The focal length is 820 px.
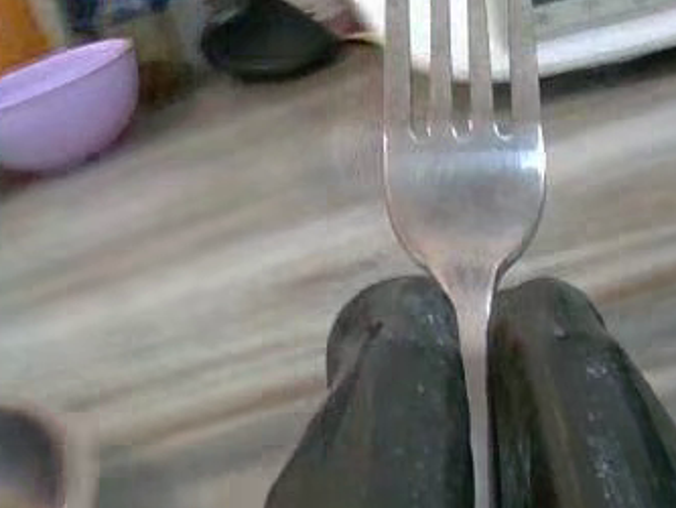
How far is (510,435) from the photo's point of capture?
2.96 inches

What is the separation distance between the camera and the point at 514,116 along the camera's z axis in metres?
0.120

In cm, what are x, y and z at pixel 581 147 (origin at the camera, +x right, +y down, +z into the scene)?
(10.6, -4.6, 35.4)

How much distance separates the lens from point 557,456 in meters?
0.064

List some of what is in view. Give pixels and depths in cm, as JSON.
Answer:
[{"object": "metal fork", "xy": [465, 189], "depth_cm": 11.5}]

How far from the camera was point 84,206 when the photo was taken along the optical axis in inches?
20.19

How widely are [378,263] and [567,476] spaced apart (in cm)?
25.9

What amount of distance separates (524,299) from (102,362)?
25.9 centimetres

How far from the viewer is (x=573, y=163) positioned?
1.124 ft

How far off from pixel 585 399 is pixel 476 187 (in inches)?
2.02

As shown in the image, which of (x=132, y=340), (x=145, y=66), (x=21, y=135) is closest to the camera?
(x=132, y=340)

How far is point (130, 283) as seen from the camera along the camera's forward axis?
1.261 ft

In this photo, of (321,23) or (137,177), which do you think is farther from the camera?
(321,23)

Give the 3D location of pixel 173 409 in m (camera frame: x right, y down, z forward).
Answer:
(-0.054, 0.051, 0.275)

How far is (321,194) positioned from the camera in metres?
0.404

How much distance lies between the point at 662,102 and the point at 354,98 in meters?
0.210

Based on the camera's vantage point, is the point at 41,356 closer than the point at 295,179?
Yes

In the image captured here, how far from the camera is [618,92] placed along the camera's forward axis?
395 mm
